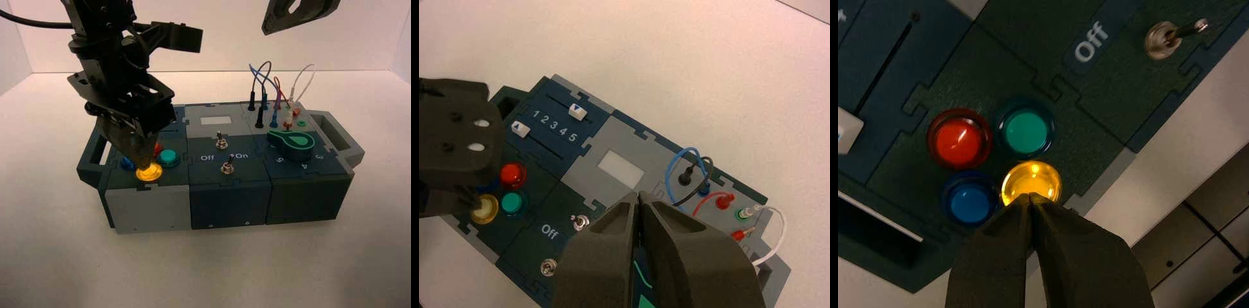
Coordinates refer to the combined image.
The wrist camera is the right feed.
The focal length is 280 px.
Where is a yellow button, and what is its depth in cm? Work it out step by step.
Pixel: (1030, 183)
Edges: (1002, 184), (1061, 179)
Size in the image = √((1061 - 1002)² + (184 - 179)²) = 59 px
Real size ≈ 3.3 cm
Distance = focal length · real size / size in the image = 280 · 3.3 / 59 = 15.7 cm
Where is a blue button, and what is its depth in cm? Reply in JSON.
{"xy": [969, 202], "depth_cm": 14.3}
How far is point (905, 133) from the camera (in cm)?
14.4
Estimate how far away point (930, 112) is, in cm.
14.1
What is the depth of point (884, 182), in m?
0.151
